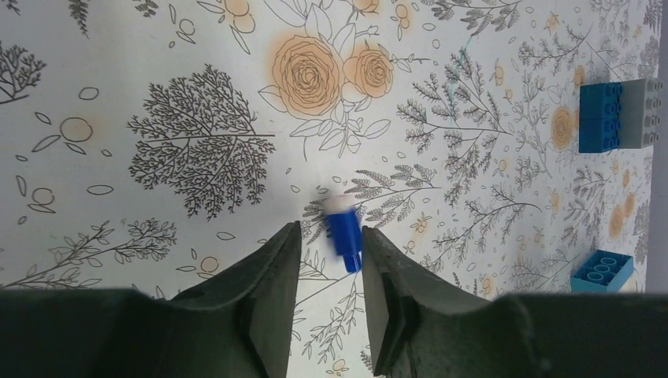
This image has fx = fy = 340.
Find the depth of the small blue pen cap at (342, 218).
0.181 m

How far to the side of the end effector does the blue block at (604, 272) lie?
0.278 m to the right

My fingers vs the small blue pen cap at (342, 218): how far apart, left to right?
0.006 m to the right

What forward distance along the gripper's axis separates the fingertips from the blue block at (604, 272)?
0.077 m

